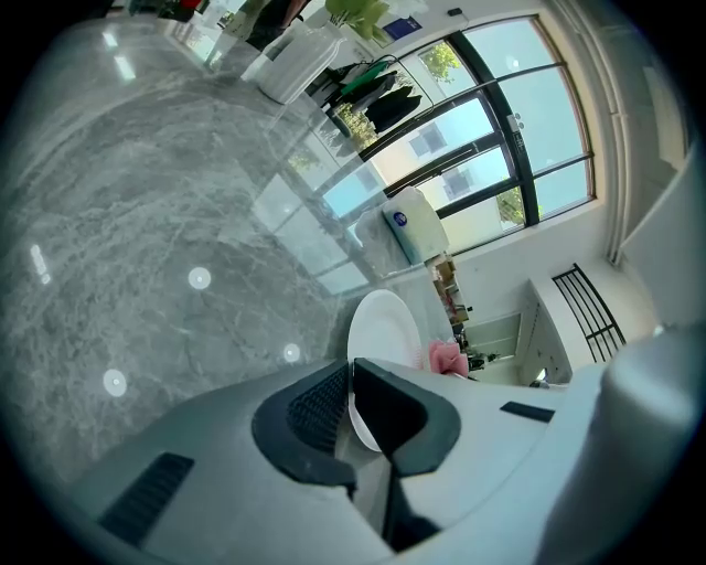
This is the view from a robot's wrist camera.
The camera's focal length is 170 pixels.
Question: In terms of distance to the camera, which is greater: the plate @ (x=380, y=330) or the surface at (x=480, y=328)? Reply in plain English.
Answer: When the plate @ (x=380, y=330) and the surface at (x=480, y=328) are compared by camera distance, the farther is the surface at (x=480, y=328).

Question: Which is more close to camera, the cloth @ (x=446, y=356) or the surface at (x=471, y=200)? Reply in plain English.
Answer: Between the surface at (x=471, y=200) and the cloth @ (x=446, y=356), the nearer to the camera turns out to be the cloth @ (x=446, y=356).

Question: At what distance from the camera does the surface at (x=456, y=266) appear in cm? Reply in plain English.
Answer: The distance from the camera to the surface at (x=456, y=266) comes out to 315.8 cm.

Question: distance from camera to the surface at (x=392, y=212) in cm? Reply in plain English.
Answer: From the lens, the surface at (x=392, y=212) is about 27.6 cm away.

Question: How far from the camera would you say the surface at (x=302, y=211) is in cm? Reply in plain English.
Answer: The z-distance from the camera to the surface at (x=302, y=211) is 12.9 cm.

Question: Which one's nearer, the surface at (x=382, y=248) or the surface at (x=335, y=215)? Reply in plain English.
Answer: Comparing the surface at (x=382, y=248) and the surface at (x=335, y=215), the smaller distance from the camera belongs to the surface at (x=335, y=215).

